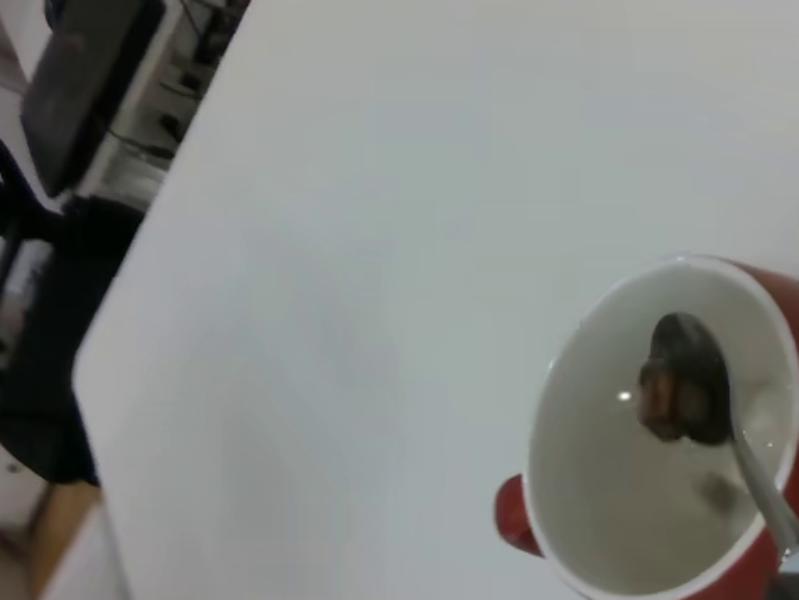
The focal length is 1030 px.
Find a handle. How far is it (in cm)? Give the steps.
Pixel: (510, 511)
Endpoints: (504, 484), (521, 549)
Span in pixels = √((521 − 504)² + (549 − 484)²) = 67 px
True span ≈ 1.8 cm
Distance = focal length × true span ÷ span in pixels = 1030 × 1.8 ÷ 67 = 27.7 cm
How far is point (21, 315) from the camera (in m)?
2.114
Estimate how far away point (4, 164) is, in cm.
192.7
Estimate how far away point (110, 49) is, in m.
1.170
